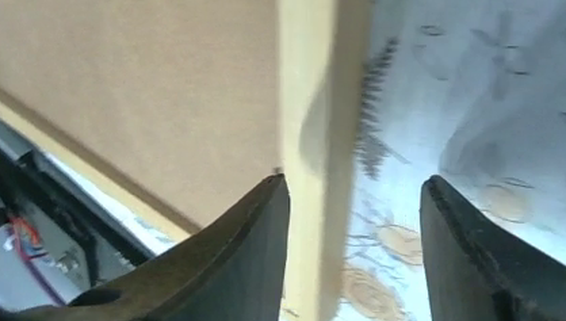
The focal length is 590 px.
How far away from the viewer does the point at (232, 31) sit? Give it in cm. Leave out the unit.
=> 16.2
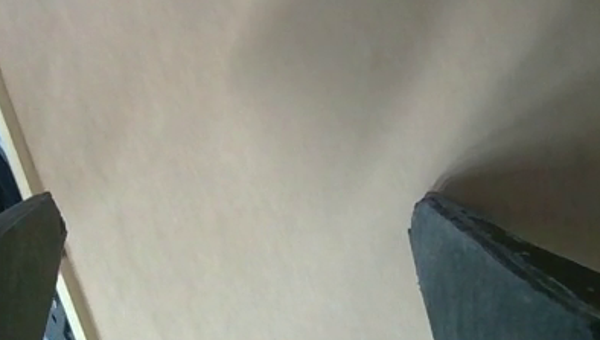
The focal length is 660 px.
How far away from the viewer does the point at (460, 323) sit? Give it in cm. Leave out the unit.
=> 12.3
